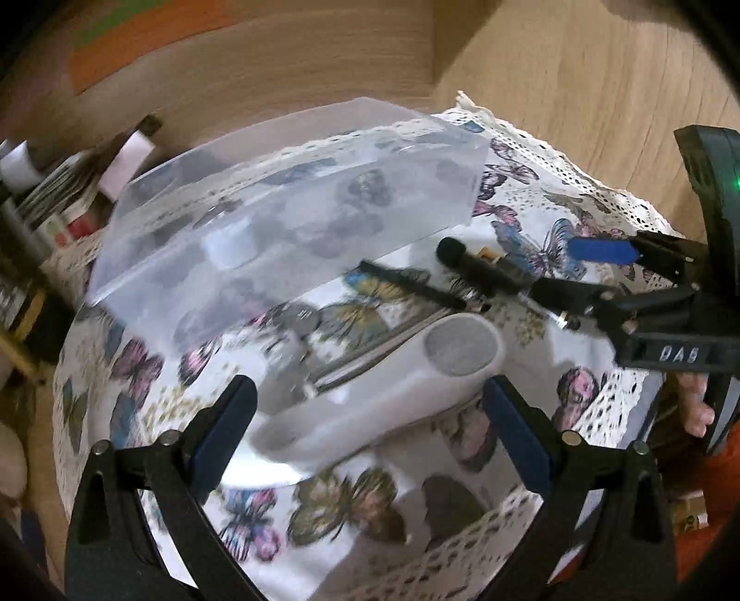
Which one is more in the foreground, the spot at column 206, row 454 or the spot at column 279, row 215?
the spot at column 206, row 454

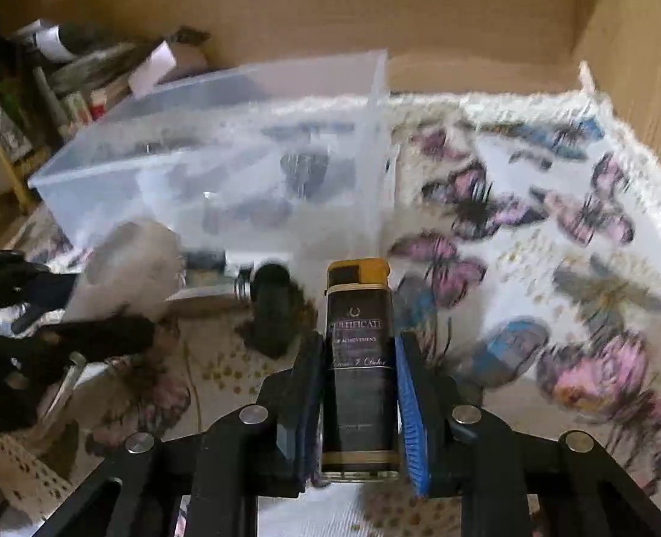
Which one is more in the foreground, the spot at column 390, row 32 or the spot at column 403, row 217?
the spot at column 403, row 217

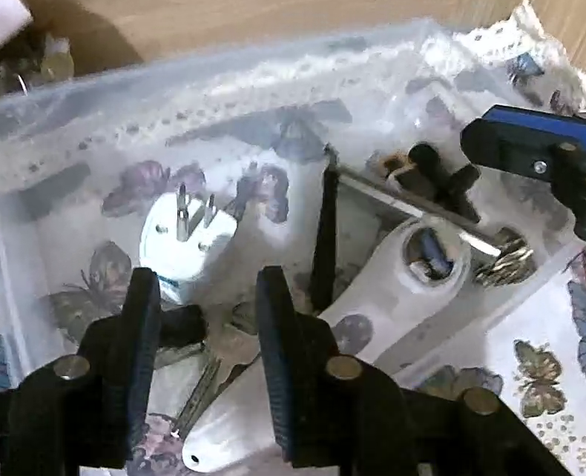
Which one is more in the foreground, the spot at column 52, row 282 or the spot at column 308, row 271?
the spot at column 52, row 282

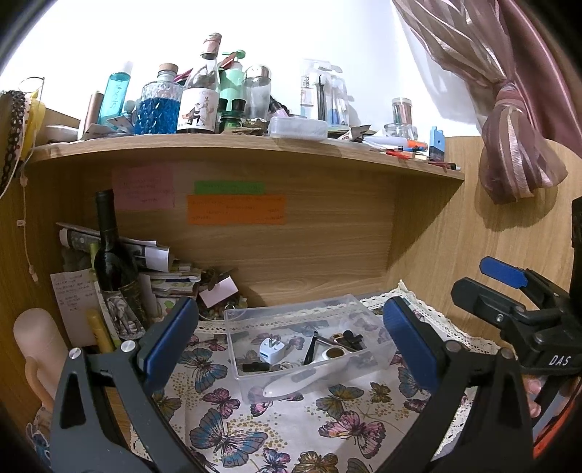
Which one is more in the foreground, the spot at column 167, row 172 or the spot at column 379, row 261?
the spot at column 167, row 172

